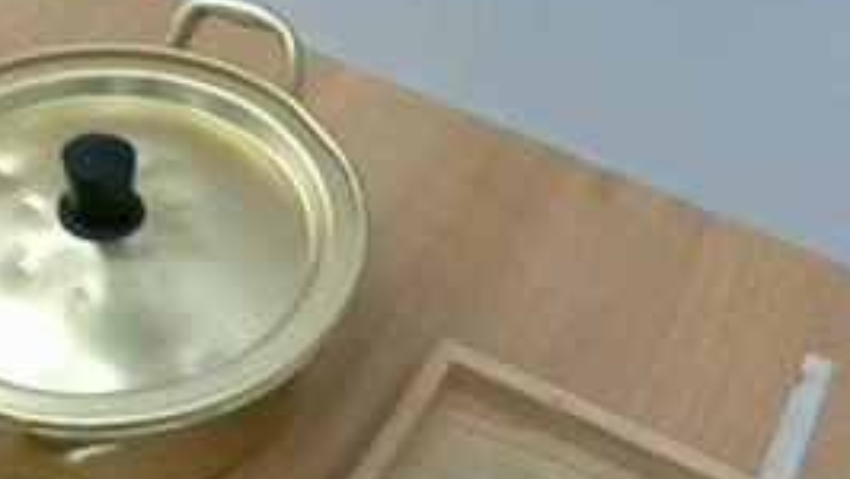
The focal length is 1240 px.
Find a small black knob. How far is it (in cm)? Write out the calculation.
Position in the image: (100, 205)
Endpoints: (100, 135), (100, 237)
Span in pixels = 237 - 135 = 102 px
Real span ≈ 3.1 cm
Distance from the camera = focal length × real span / span in pixels = 1240 × 3.1 / 102 = 37.7 cm
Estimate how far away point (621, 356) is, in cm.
48.4
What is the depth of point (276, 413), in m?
0.432
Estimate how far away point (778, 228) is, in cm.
53.1
